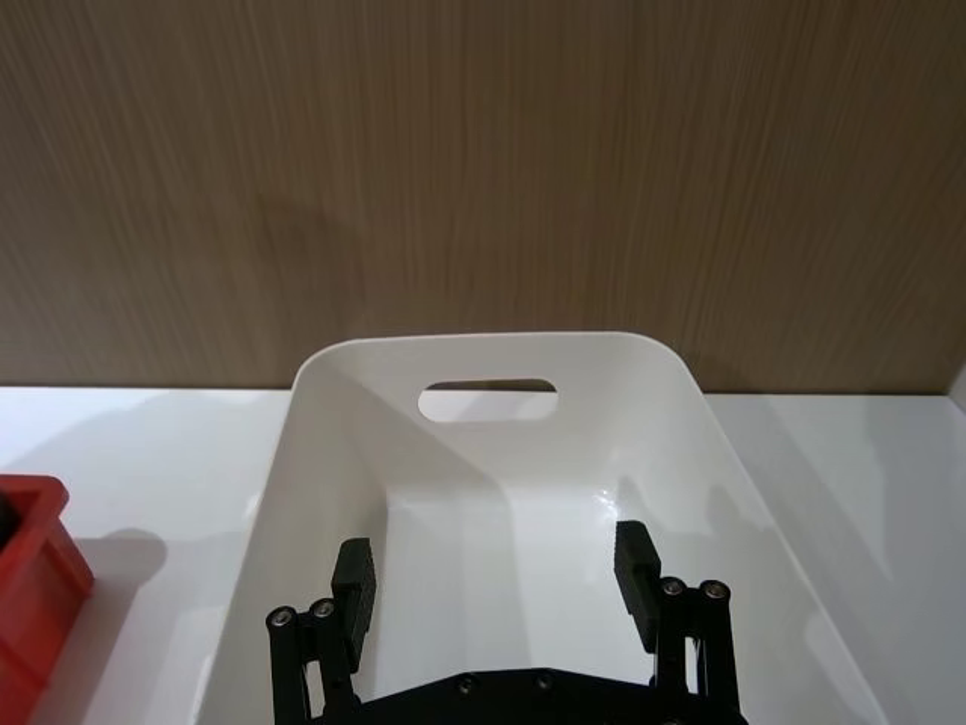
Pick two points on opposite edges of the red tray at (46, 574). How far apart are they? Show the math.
Physical size ≈ 9.9 cm
Edge pixels: (46, 476), (46, 683)
Size in pixels = 683 - 476 = 207 px
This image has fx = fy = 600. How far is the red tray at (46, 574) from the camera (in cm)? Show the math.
Distance from the camera = focal length · physical size / size in pixels = 600 · 9.9 / 207 = 28.7 cm
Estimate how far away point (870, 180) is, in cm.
35.4
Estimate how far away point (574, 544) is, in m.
0.345
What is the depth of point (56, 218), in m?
0.381
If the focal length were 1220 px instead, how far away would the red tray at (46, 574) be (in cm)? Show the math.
Distance from the camera = focal length · physical size / size in pixels = 1220 · 9.9 / 207 = 58.3 cm
